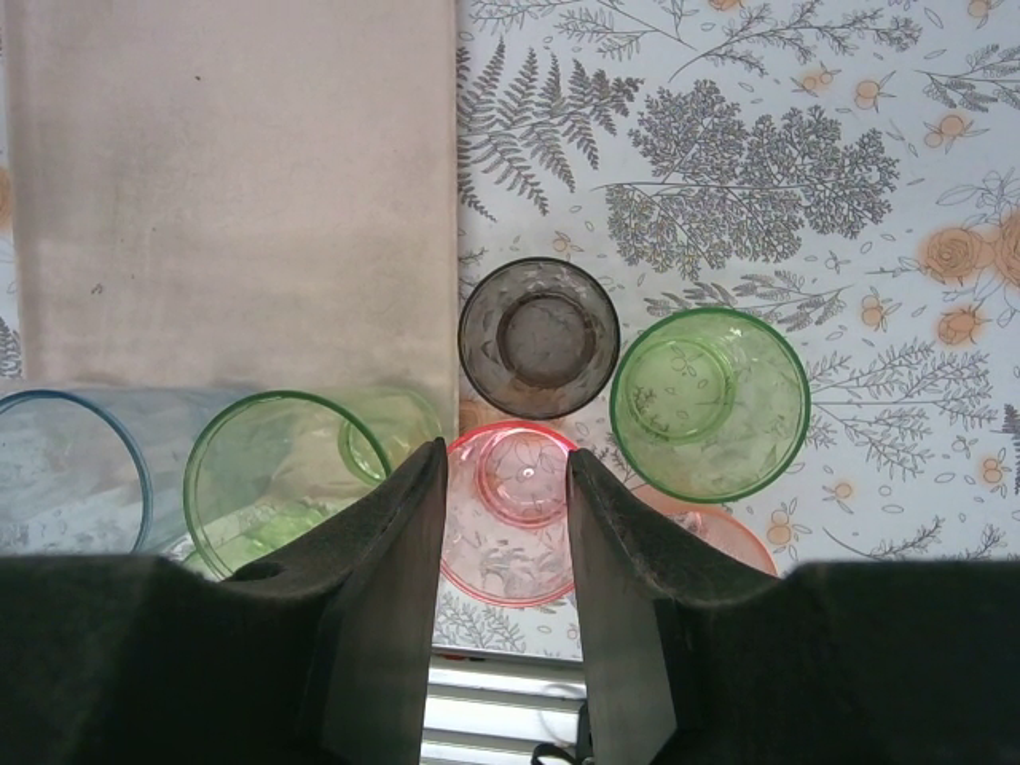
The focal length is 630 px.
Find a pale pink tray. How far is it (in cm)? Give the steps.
Location: (223, 192)
Edges: (11, 218), (455, 218)
Apparent size = 455 − 11 = 444 px
True size ≈ 27.5 cm
Distance = focal length × true size ÷ apparent size = 630 × 27.5 ÷ 444 = 39.0 cm
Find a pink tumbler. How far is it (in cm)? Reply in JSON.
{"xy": [510, 526], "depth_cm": 36.8}
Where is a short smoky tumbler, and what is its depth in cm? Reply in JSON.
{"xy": [539, 337], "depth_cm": 35.7}
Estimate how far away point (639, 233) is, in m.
0.350
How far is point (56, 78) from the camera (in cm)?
37.4
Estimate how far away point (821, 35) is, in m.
0.333
